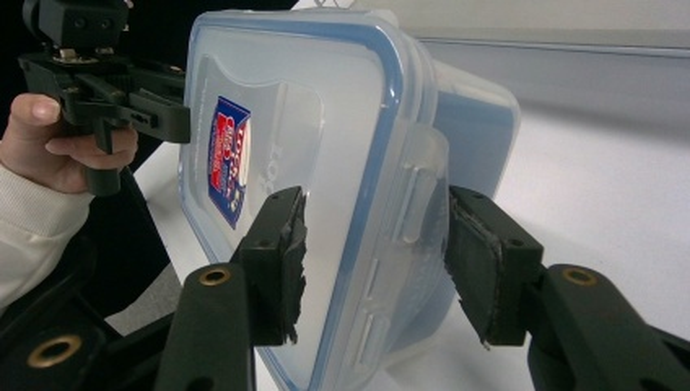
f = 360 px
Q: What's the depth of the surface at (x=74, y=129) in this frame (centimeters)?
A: 26 centimeters
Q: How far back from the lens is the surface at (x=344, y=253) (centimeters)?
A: 9 centimeters
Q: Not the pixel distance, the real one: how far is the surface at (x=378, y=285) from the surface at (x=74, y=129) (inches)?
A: 11 inches
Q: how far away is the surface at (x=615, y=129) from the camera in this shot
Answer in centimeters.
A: 16 centimeters
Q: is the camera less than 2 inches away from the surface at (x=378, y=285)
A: no
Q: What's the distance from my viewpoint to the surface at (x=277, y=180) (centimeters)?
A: 14 centimeters
